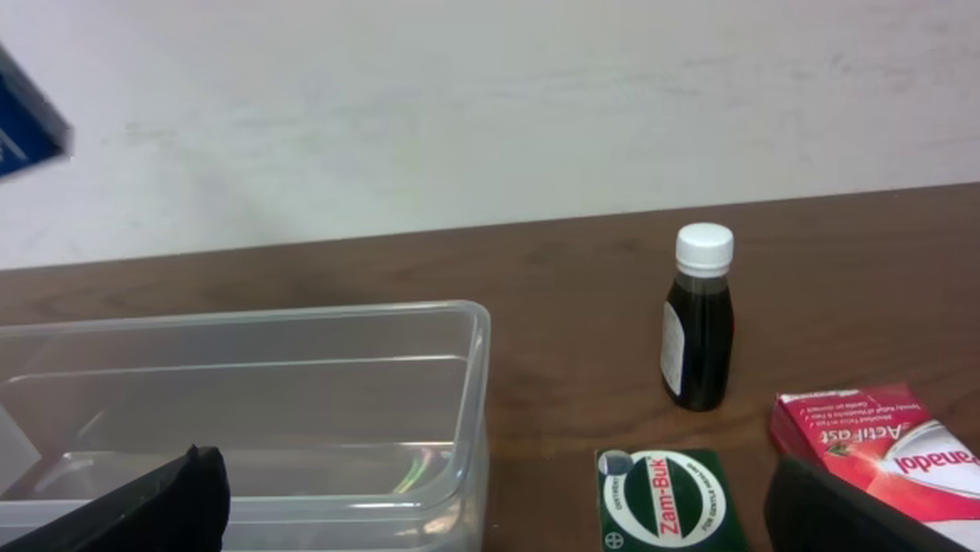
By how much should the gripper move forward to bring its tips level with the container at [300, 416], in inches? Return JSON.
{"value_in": 8.2}
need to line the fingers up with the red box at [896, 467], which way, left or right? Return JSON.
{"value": "right"}
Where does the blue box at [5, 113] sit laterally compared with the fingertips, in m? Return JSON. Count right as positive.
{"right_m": -0.178}
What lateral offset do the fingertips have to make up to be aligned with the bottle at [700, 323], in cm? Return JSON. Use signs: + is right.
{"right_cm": 11.4}
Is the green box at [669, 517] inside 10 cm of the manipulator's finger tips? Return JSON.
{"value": false}
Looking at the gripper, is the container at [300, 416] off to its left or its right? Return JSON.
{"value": "left"}
